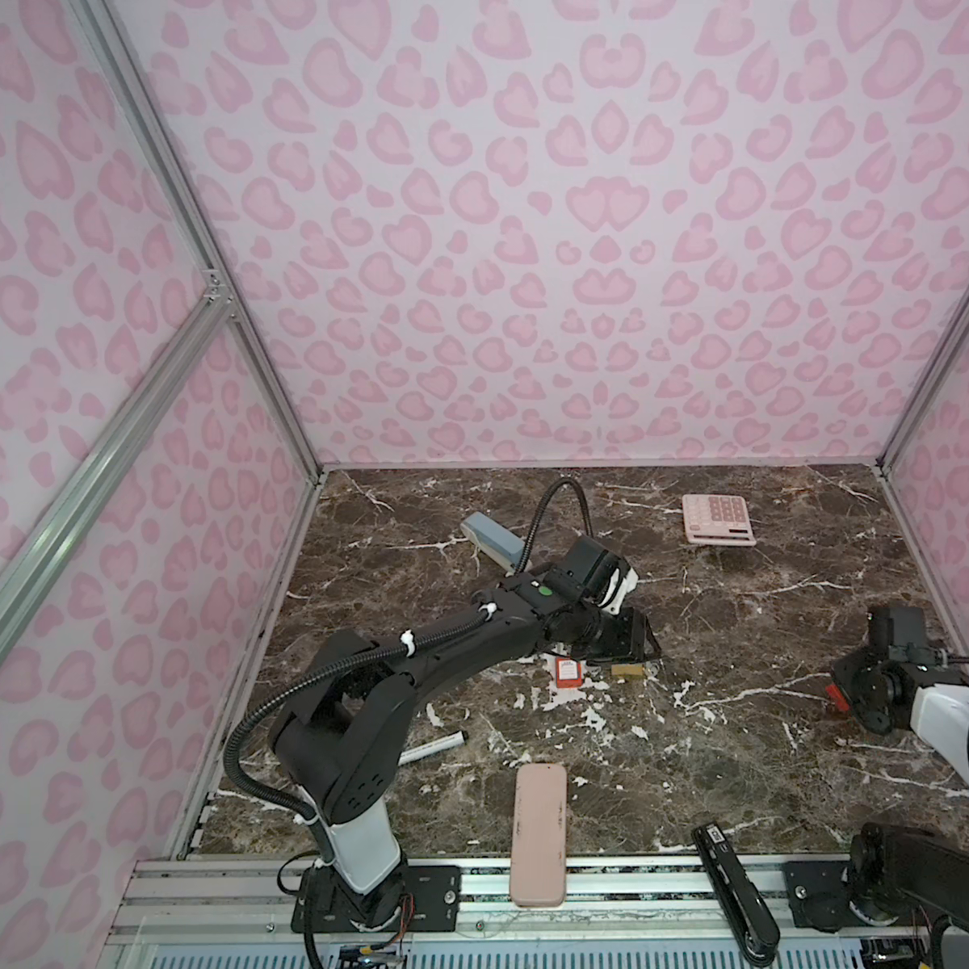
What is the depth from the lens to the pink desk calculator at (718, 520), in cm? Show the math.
True size ≈ 12.6 cm
Edges: (685, 517), (752, 522)
Size in the image = √((752 - 685)² + (522 - 517)²) = 67 px
Focal length ≈ 600 px
Distance = focal length · true size / size in the image = 600 · 12.6 / 67 = 112.8 cm
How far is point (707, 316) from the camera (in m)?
1.026
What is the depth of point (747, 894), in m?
0.719
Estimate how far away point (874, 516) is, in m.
1.145
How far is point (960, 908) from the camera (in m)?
0.526
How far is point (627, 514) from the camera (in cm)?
114.6
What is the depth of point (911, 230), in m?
0.912
